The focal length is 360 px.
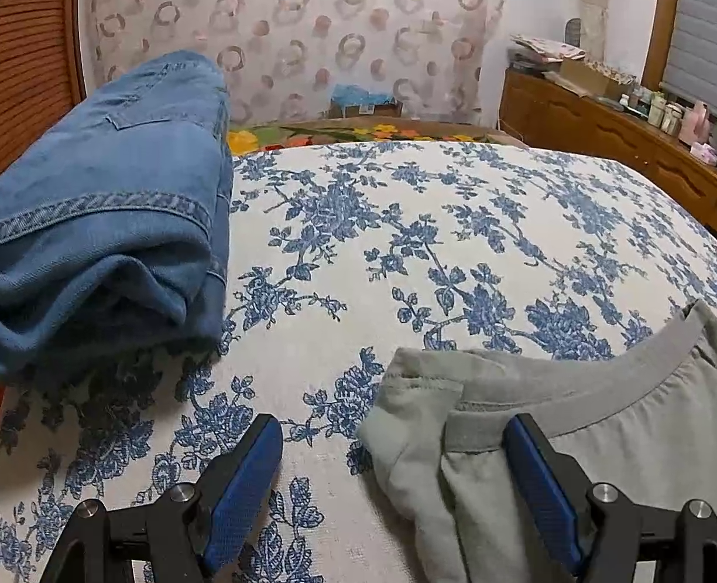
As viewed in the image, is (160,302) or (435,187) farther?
(435,187)

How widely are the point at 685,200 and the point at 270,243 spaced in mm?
1465

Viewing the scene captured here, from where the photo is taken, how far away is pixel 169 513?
6.0 centimetres

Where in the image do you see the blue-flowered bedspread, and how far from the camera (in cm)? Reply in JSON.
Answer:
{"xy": [432, 241], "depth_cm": 21.7}

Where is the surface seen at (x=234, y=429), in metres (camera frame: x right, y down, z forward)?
(-0.049, 0.051, 0.126)

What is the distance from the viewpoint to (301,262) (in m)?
0.199

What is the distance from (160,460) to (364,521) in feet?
0.268

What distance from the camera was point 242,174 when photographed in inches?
11.36

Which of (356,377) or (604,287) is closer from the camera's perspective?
(356,377)

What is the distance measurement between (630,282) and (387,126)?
1.217 meters

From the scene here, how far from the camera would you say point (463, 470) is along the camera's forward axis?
0.312ft

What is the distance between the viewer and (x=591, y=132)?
4.303 feet

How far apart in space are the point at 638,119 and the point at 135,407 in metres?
1.909

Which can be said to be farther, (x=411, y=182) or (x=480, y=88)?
(x=480, y=88)

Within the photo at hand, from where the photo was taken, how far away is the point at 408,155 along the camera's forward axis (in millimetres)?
317

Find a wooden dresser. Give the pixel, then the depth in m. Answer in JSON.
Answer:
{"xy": [666, 153], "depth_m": 0.943}

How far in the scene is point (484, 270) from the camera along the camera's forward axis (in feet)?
0.647

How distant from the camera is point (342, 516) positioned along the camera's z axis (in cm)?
10.3

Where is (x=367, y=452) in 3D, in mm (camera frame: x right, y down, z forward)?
(2, 57, 121)
